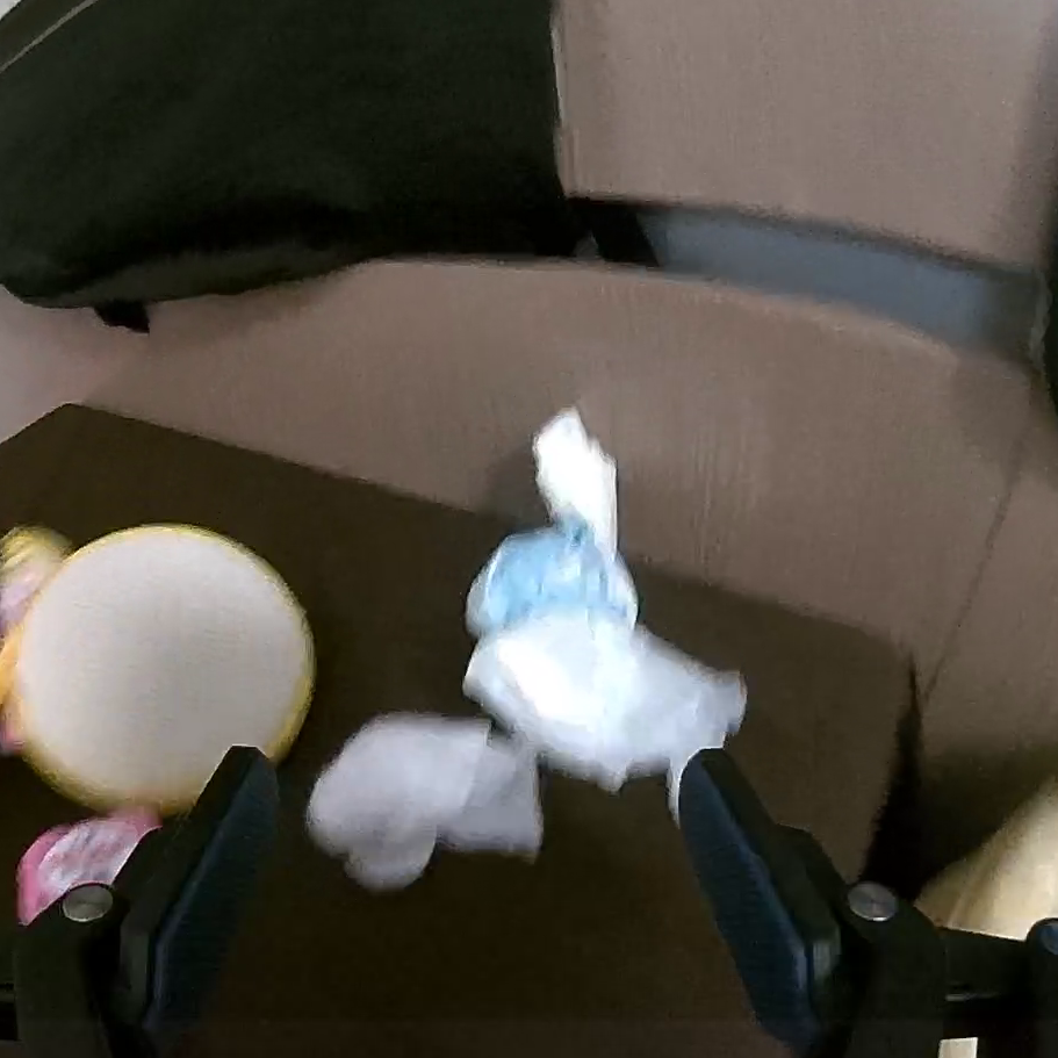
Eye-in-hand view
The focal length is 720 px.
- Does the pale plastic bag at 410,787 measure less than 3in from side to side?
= yes
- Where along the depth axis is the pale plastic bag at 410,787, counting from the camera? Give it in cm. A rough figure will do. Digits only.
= 18
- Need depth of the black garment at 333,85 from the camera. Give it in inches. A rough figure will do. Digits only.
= 8
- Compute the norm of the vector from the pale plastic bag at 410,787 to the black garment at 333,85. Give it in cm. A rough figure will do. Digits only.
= 22
